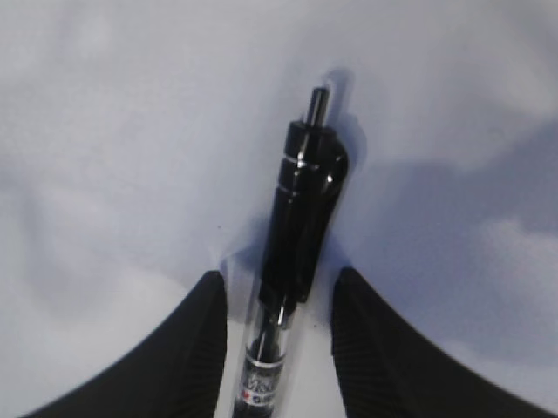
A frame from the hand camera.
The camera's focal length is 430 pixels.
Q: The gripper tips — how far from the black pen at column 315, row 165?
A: About 1.5 in from the black pen at column 315, row 165.
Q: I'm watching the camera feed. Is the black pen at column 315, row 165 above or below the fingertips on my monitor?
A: In the picture, the black pen at column 315, row 165 is above the fingertips.
